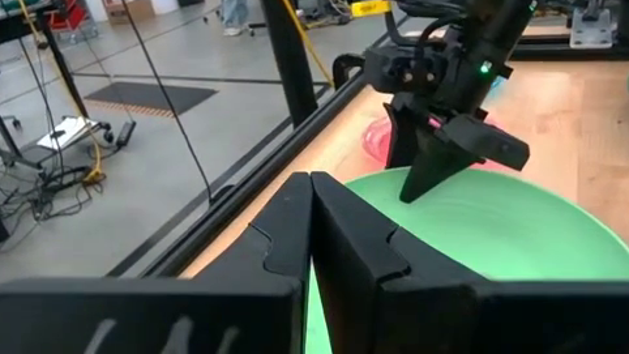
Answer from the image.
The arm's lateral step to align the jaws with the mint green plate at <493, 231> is 16.4 cm right.
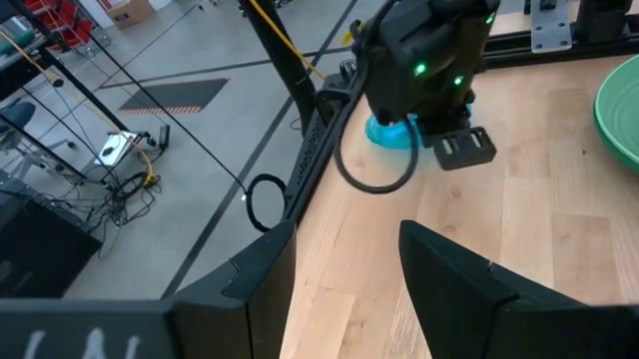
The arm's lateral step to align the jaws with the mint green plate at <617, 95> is 32.9 cm right.
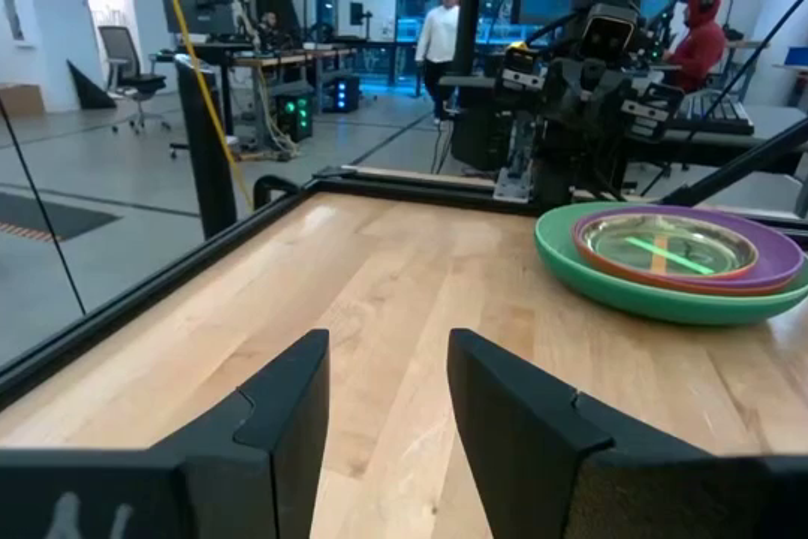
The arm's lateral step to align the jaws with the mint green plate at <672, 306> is 26.9 cm right.
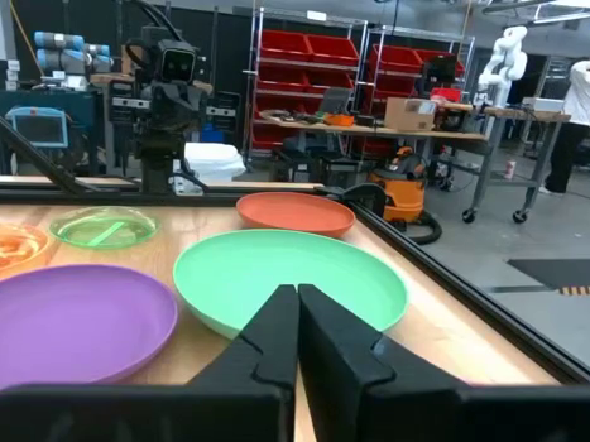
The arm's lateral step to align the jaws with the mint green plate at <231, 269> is 3.7 cm left.
